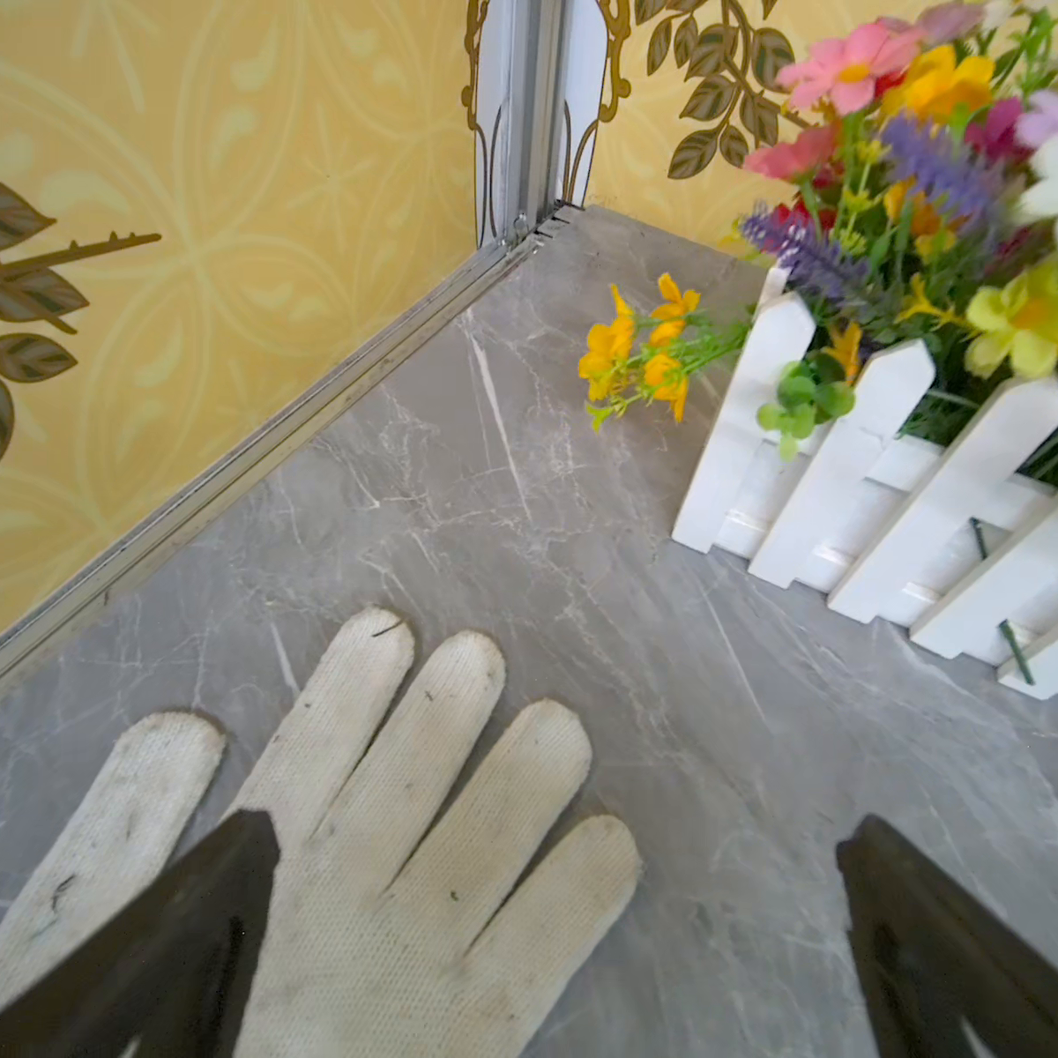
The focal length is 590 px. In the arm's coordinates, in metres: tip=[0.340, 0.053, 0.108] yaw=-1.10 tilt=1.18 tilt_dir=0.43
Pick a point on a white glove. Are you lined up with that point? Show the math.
White glove: at (391, 972)
Going straight down, the gripper lands at: (507, 940)
Offset right in the image ≈ -0.032 m
Offset up in the image ≈ -0.007 m
Image right, in the arm's axes = (cos(yaw), sin(yaw)) = (cos(-1.10), sin(-1.10)) = (0.454, -0.891)
Image up, in the arm's axes = (-sin(yaw), cos(yaw)) = (0.891, 0.454)
Move = offset right · image right + offset up · image up = -0.032 · (0.454, -0.891) + (-0.007) · (0.891, 0.454) = (-0.021, 0.025) m
Target = tip + move = (0.340, 0.053) + (-0.021, 0.025) = (0.319, 0.078) m
Distance to move = √((-0.021)² + 0.025²) = 0.033 m
Lined up (within 0.02 m)? 0.033 ≥ 0.02, so no
